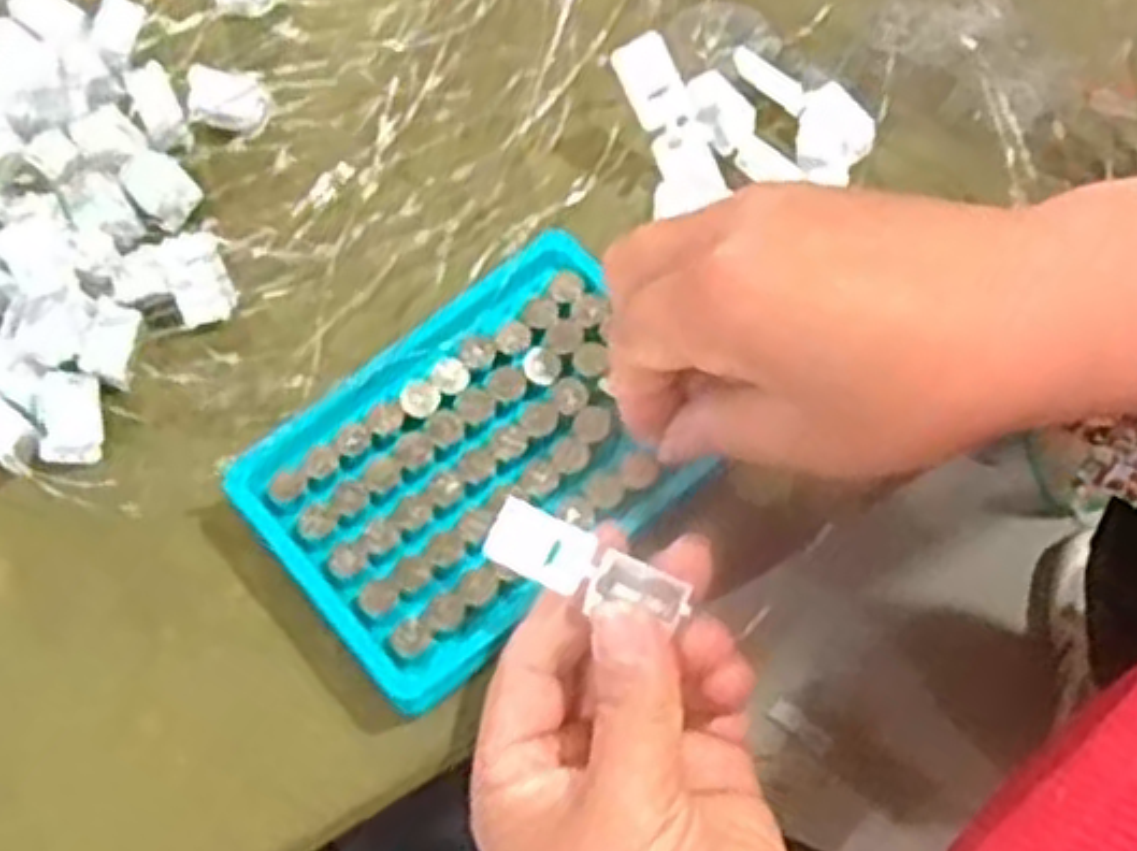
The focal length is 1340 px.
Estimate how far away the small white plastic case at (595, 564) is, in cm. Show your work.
Opposite edges: (490, 526), (689, 616)
Physical size ≈ 5.9 cm
Size in pixels = √((689 - 490)² + (616 - 526)²) = 218 px
Distance = focal length × physical size / size in pixels = 1340 × 5.9 / 218 = 36.3 cm
